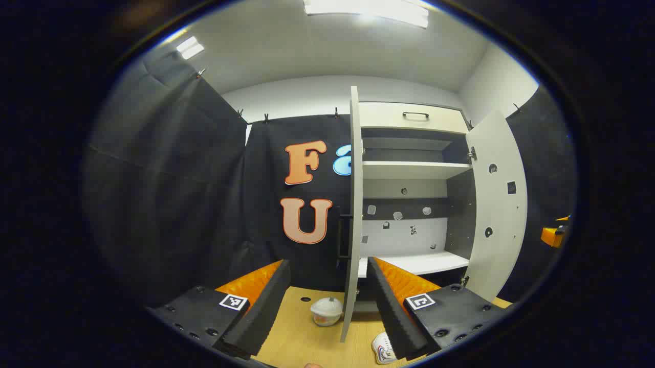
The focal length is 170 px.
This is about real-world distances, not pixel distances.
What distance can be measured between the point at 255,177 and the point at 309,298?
0.904m

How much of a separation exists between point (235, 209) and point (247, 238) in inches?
8.82

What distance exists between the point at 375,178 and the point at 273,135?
0.761 metres

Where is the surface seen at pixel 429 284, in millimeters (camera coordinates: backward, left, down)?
(-80, -73, 80)

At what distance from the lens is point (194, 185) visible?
59.1 cm

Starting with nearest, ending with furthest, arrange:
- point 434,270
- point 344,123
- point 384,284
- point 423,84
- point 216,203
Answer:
point 384,284
point 434,270
point 216,203
point 344,123
point 423,84

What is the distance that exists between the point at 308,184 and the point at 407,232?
0.617 meters

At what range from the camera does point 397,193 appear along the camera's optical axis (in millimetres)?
791

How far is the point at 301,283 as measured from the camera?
0.843 meters

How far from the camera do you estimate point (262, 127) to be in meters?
1.085

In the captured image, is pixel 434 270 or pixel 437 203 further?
pixel 437 203

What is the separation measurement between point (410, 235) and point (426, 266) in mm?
278

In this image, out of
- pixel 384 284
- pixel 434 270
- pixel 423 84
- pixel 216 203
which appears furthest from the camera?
pixel 423 84

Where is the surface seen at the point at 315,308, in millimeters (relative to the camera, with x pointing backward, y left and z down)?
(-463, 43, 535)

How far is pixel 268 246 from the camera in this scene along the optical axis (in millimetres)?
895

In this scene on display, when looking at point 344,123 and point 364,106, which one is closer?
point 364,106

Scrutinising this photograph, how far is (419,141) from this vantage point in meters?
0.682

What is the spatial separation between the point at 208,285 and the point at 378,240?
3.022 ft

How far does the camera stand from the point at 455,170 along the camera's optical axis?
578mm

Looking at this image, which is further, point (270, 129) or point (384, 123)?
point (270, 129)

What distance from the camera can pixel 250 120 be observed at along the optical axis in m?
1.225

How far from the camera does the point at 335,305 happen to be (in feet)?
1.491

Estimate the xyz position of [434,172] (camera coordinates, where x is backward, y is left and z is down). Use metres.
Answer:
(-0.637, -0.493, -0.073)
